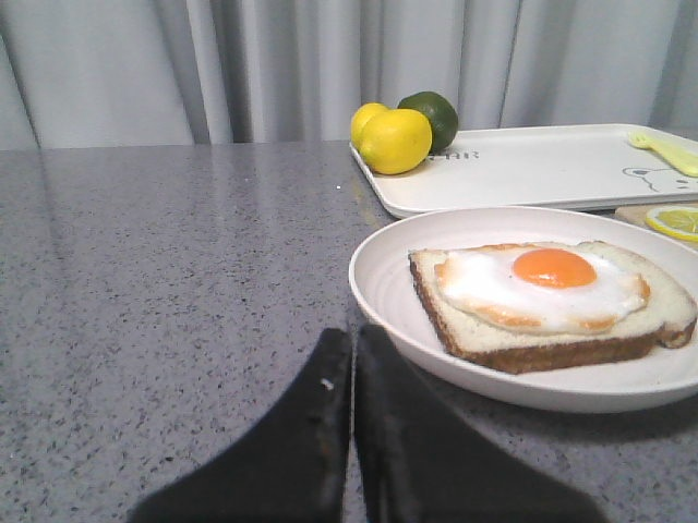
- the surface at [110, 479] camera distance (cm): 20
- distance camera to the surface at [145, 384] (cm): 25
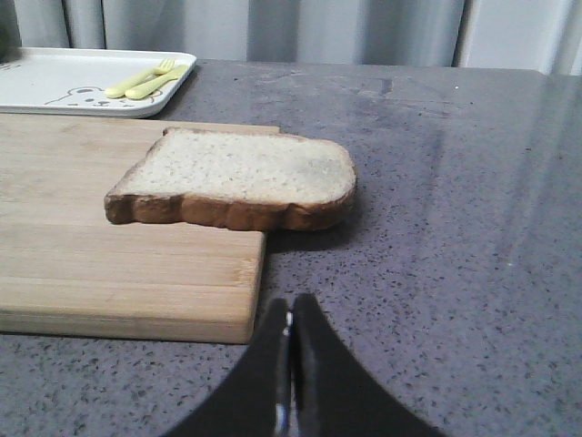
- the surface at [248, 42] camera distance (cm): 70
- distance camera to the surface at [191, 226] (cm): 25
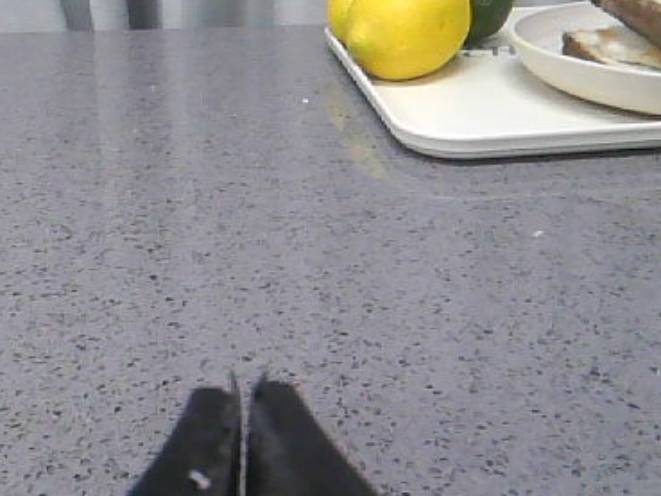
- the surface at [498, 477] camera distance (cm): 22
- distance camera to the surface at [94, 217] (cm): 36
